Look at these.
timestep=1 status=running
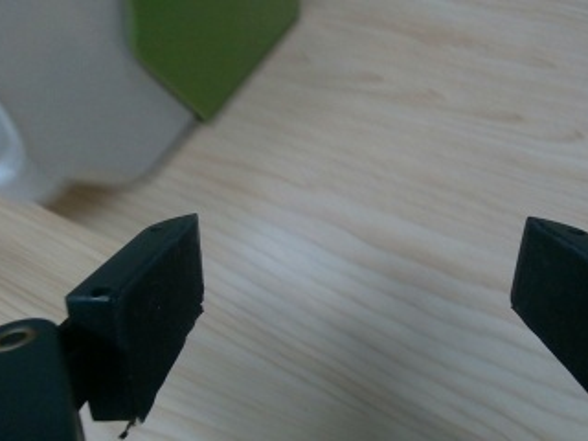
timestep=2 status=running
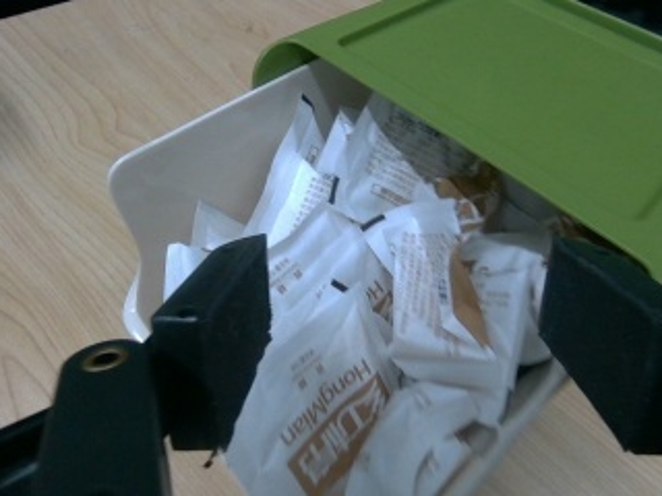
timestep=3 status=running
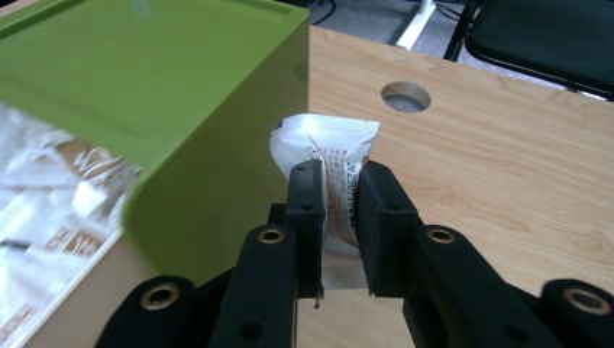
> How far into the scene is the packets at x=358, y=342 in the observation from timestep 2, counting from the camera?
Looks like 154 mm.
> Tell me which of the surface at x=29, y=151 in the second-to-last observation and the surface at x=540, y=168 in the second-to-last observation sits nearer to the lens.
I'd say the surface at x=540, y=168 in the second-to-last observation.
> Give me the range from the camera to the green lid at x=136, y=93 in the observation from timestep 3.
It's 128 mm away.
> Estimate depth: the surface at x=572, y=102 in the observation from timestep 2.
Roughly 149 mm from the viewpoint.
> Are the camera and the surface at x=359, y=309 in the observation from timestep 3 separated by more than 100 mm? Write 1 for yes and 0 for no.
1
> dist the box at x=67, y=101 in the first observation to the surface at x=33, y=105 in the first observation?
About 12 mm, straight-line.
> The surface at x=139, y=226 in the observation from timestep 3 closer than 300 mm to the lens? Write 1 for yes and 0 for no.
1
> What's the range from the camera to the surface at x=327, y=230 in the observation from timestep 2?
It's 160 mm away.
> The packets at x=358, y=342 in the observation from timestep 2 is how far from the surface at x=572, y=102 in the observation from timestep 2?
I get 111 mm.
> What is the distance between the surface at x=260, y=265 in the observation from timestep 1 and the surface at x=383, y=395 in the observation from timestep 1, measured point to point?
Looks like 74 mm.
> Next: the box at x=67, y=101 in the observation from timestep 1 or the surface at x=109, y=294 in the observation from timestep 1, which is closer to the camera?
Closer: the surface at x=109, y=294 in the observation from timestep 1
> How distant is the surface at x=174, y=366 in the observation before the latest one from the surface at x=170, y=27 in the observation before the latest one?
Around 418 mm.
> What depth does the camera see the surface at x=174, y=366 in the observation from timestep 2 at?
About 71 mm.
